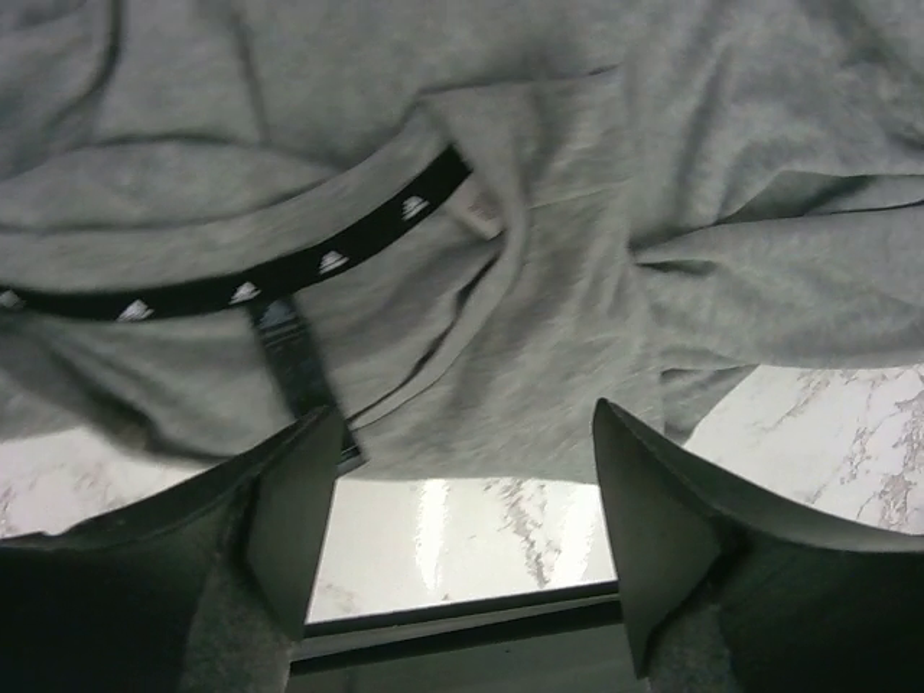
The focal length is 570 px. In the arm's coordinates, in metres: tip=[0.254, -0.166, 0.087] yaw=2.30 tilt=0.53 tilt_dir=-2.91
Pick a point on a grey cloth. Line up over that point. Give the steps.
Grey cloth: at (700, 166)
Where the gripper would land: (427, 348)
Offset right in the image ~ 0.117 m
Offset up in the image ~ 0.053 m
Image right, in the arm's axes = (cos(yaw), sin(yaw)) = (cos(2.30), sin(2.30)) = (-0.666, 0.746)
Image up, in the arm's axes = (-sin(yaw), cos(yaw)) = (-0.746, -0.666)
Move = offset right * image right + offset up * image up = 0.117 * (-0.666, 0.746) + 0.053 * (-0.746, -0.666) = (-0.117, 0.052) m
New position = tip + move = (0.254, -0.166) + (-0.117, 0.052) = (0.137, -0.114) m
Distance to move = sqrt((-0.117)**2 + 0.052**2) = 0.128 m
Lined up before moving (within 0.02 m)? 0.128 >= 0.02, so no
